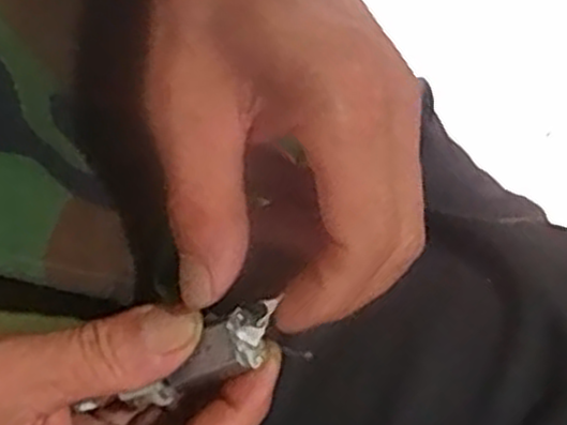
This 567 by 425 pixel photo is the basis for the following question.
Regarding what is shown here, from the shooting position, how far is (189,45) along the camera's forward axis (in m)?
0.251

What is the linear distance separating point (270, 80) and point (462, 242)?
12.3 centimetres

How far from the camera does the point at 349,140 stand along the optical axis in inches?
9.11

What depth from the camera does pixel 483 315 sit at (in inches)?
11.74

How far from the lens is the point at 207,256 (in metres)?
0.256

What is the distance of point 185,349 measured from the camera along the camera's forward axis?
272 mm

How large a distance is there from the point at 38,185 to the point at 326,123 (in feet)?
0.332

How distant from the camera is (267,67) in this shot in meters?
0.240

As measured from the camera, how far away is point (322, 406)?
0.993 feet

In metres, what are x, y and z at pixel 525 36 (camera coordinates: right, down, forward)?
(0.330, -0.239, 1.075)

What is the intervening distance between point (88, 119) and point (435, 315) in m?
0.145

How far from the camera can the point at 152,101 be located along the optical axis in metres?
0.256

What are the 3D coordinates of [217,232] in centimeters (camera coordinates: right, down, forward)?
(-1.9, 0.7, 25.5)

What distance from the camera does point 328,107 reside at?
0.763 ft

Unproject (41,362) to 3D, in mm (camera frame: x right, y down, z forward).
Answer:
(-73, 47, 263)
